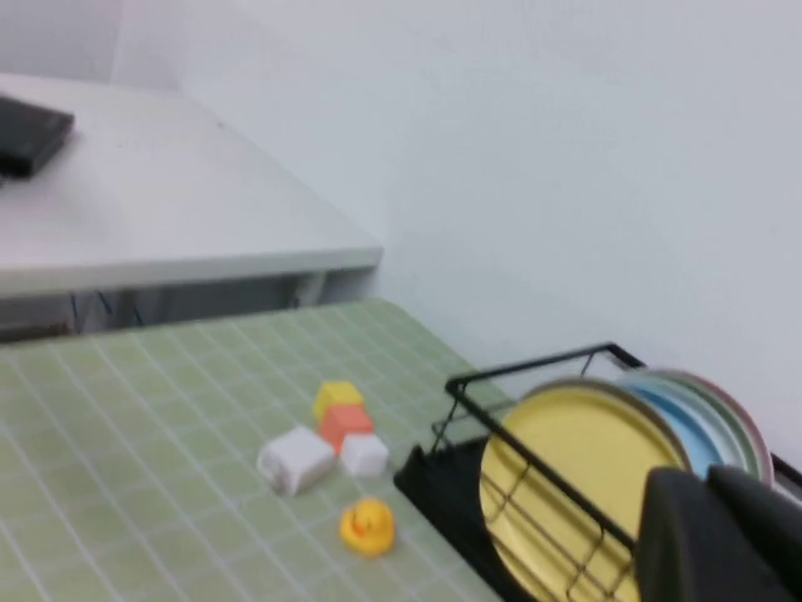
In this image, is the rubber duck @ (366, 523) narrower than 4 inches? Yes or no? Yes
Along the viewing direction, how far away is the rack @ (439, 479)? 69.2 centimeters
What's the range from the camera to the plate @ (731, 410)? 61.0 centimeters
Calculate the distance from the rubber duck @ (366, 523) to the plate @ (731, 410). 30.5 centimeters
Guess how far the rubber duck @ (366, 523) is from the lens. 61.7 centimeters
